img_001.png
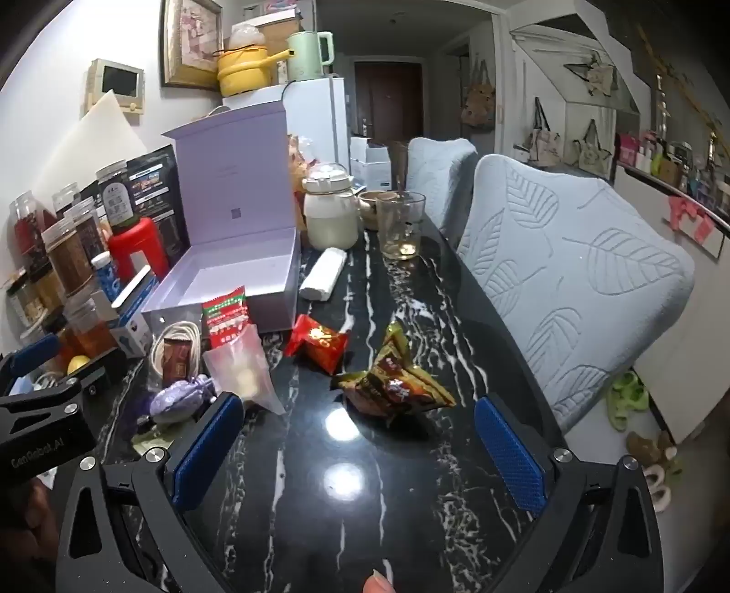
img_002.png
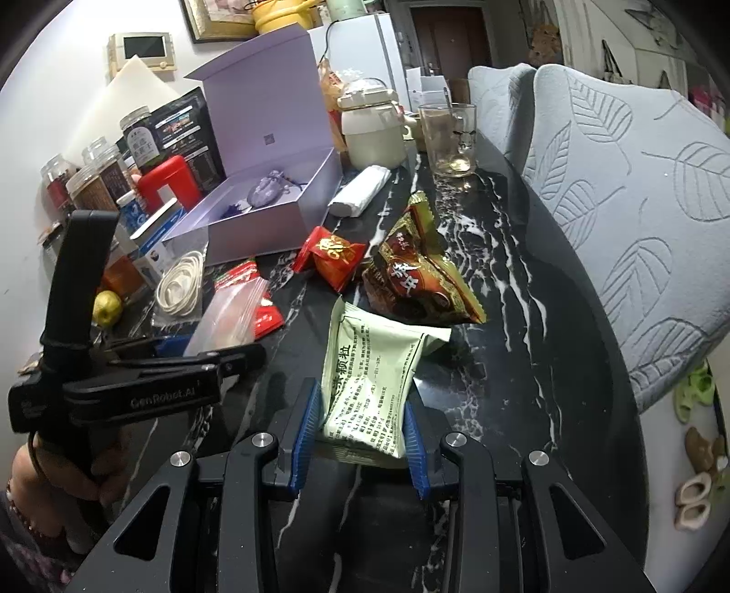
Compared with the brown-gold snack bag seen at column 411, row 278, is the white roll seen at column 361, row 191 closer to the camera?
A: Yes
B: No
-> B
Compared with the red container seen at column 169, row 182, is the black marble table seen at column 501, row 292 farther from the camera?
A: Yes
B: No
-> B
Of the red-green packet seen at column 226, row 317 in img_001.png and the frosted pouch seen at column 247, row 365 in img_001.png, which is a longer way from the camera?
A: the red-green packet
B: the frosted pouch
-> A
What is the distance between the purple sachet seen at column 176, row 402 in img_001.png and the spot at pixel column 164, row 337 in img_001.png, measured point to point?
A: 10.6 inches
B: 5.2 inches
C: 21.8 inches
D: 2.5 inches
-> B
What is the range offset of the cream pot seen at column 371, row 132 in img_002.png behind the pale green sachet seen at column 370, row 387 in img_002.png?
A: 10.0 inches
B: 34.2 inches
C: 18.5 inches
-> A
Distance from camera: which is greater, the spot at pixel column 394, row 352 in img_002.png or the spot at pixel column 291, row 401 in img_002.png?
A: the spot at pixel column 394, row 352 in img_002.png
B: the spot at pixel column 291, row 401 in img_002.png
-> B
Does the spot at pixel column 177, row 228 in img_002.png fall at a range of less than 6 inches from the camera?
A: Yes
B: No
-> B
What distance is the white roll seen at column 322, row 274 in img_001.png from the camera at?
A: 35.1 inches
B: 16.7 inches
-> B
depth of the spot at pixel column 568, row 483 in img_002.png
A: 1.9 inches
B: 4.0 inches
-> A
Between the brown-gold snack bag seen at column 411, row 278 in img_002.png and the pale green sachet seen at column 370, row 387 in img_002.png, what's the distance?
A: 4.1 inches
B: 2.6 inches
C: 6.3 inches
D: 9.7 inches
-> B
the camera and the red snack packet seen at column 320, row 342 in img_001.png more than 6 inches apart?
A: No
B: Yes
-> B
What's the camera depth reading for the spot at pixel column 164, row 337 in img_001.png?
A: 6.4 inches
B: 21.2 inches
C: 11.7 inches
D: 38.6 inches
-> C
